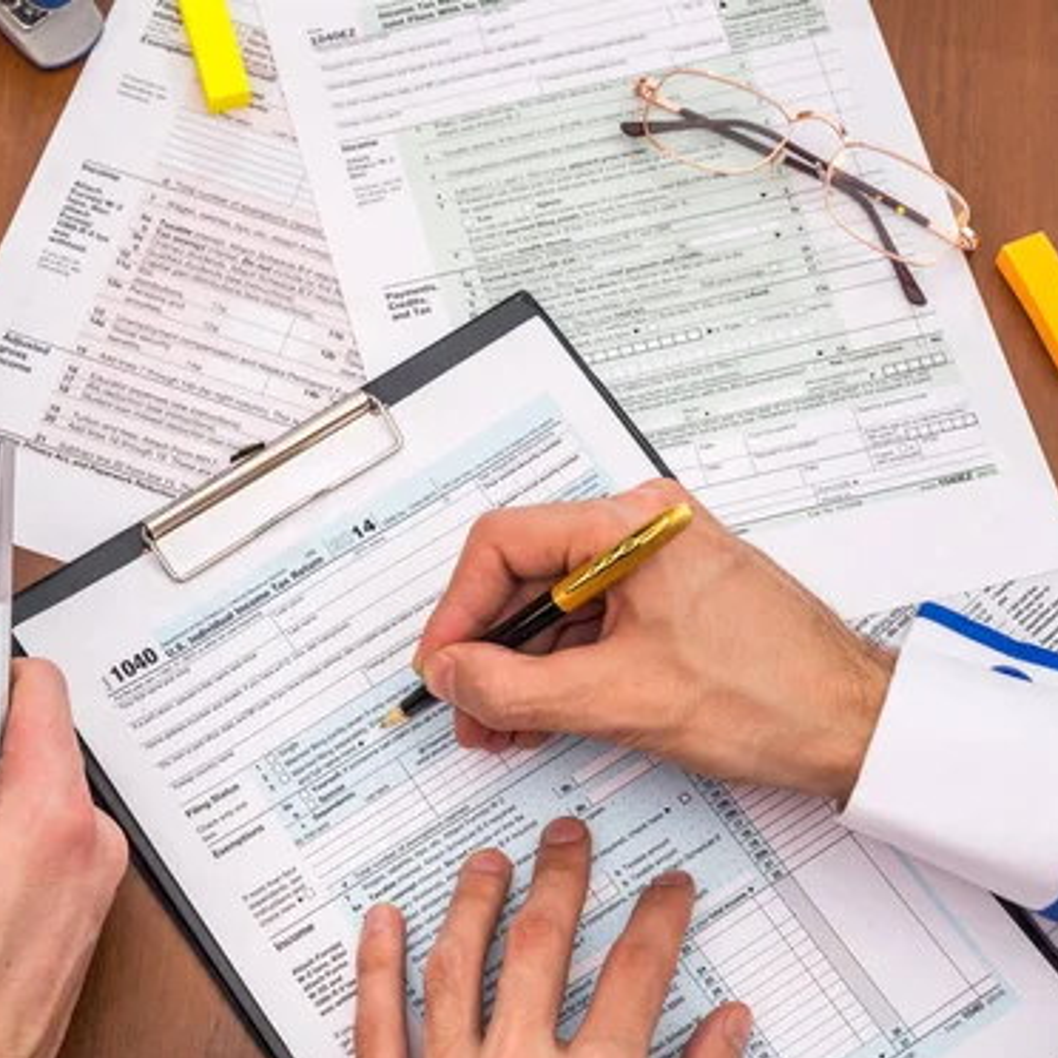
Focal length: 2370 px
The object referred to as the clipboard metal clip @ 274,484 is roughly 0.101 m long.
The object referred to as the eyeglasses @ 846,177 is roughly 0.147 m long.
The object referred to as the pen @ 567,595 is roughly 0.128 m long.
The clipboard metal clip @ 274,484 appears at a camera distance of 0.875 m.
